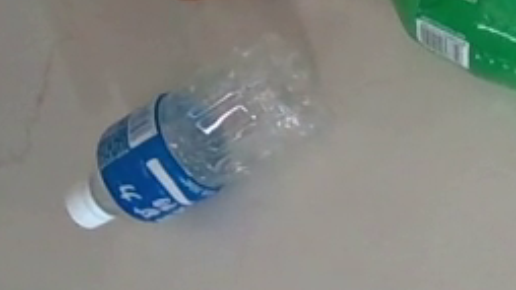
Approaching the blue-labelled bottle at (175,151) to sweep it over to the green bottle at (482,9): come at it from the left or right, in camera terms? left
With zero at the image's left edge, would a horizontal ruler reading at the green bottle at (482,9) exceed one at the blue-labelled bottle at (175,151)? yes
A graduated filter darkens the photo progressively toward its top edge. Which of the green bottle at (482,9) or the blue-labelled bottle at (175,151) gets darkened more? the green bottle
